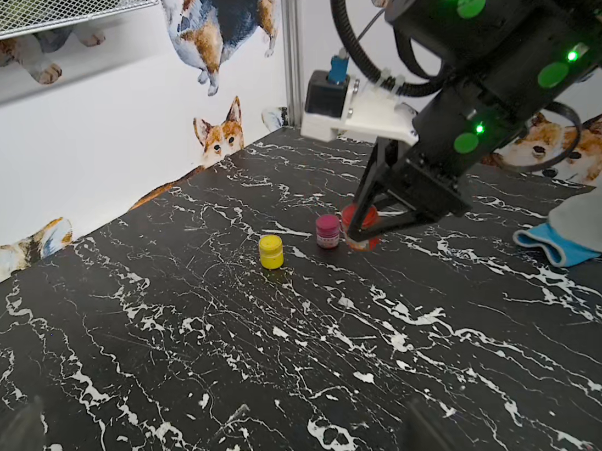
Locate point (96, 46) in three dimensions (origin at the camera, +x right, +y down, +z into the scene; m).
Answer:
(-0.355, -0.292, 0.576)

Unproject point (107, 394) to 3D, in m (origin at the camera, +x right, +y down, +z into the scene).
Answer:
(-0.208, 0.171, 0.367)

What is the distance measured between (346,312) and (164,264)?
272 mm

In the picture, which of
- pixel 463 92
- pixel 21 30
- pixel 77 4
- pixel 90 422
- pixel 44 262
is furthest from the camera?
pixel 44 262

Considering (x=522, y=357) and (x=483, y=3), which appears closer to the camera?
(x=483, y=3)

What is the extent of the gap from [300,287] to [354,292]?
0.219 ft

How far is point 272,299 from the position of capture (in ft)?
1.567

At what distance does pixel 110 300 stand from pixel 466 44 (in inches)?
18.74

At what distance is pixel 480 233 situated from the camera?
0.582m

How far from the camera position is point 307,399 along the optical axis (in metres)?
0.374

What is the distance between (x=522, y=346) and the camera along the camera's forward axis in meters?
0.430

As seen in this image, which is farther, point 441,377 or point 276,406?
point 441,377

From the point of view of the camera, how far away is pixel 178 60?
0.709 m

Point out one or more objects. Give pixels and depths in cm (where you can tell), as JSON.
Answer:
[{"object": "blue cuff", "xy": [572, 251], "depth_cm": 52.7}, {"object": "yellow jar", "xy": [270, 252], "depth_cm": 50.9}, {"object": "pink jar", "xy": [327, 231], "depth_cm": 54.4}, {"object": "red jar", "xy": [371, 243]}]

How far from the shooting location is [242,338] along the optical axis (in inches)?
16.89

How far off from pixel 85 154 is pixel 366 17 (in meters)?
0.634

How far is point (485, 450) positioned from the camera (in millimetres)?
348

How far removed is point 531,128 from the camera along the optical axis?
0.752 metres
